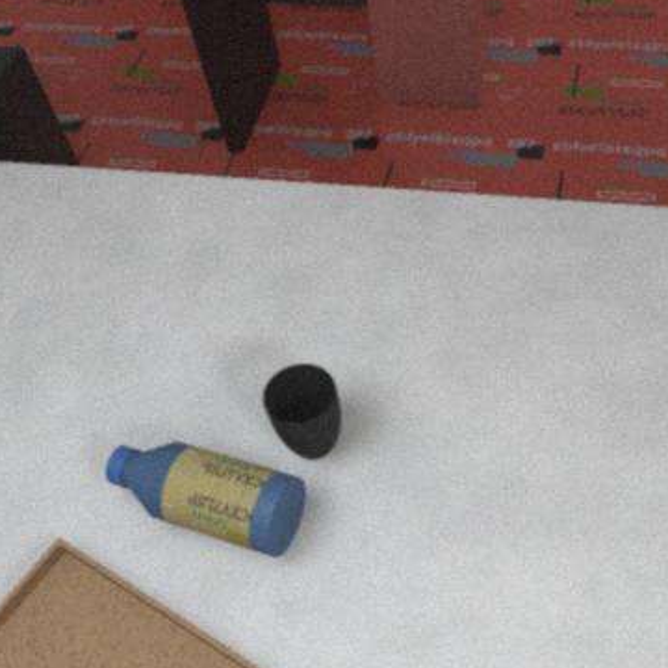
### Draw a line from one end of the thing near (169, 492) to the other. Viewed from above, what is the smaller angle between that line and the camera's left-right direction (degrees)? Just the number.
23

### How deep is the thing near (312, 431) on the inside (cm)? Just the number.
6.3

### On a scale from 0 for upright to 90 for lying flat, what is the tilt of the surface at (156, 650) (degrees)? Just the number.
90

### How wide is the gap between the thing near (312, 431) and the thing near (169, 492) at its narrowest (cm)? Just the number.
2.3

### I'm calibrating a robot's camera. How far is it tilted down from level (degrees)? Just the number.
50

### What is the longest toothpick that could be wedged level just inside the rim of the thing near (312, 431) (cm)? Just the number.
5.1

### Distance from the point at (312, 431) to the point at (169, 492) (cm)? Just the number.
10.8

